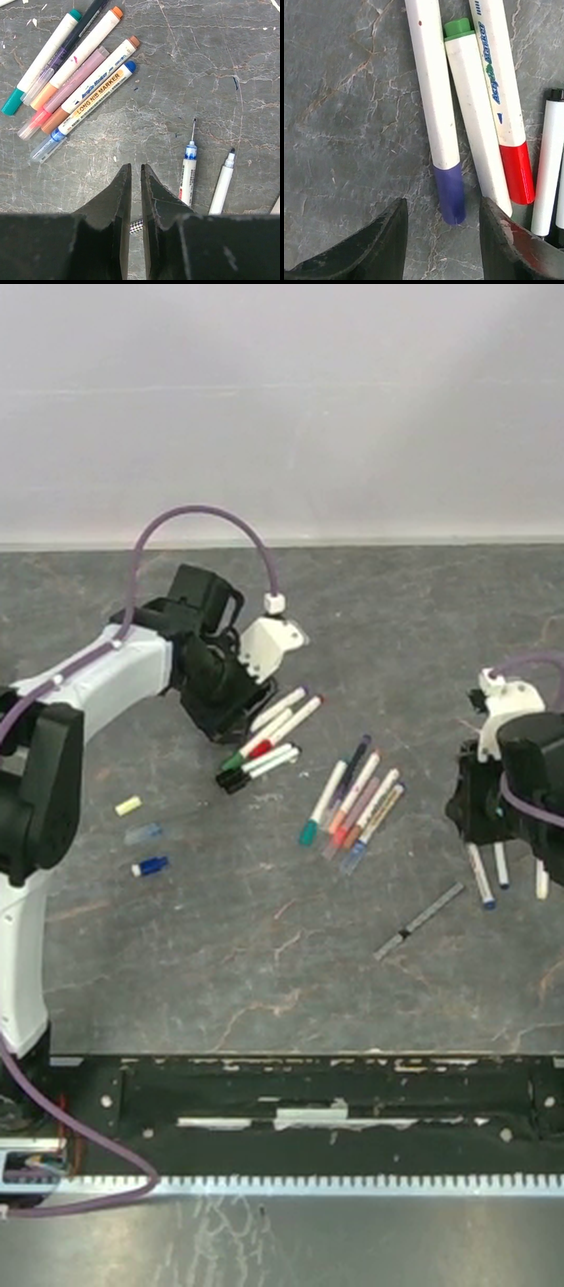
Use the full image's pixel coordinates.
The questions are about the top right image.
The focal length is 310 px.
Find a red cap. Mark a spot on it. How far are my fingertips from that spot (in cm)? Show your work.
Where the fingertips would meet: pixel (442, 204), depth ≈ 14.9 cm
Red cap: pixel (517, 171), depth ≈ 14.1 cm
Ahead = object depth - fingertip depth = 14.1 - 14.9 = -0.8 cm
Right of the fingertips ≈ 3.4 cm
Down from the fingertips ≈ -1.6 cm
Total distance = √(ahead² + right² + down²) = √((-0.8)² + 3.4² + (-1.6)²) = 3.8 cm
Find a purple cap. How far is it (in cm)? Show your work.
Location: (448, 190)
Edge pixels: (438, 196), (464, 193)
Size in the image = √((464 - 438)² + (196 - 193)²) = 26 px
Real size ≈ 1.3 cm
Distance from the camera = focal length · real size / size in the image = 310 · 1.3 / 26 = 15.5 cm
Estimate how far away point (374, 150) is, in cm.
14.8
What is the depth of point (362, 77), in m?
0.14
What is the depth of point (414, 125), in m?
0.14
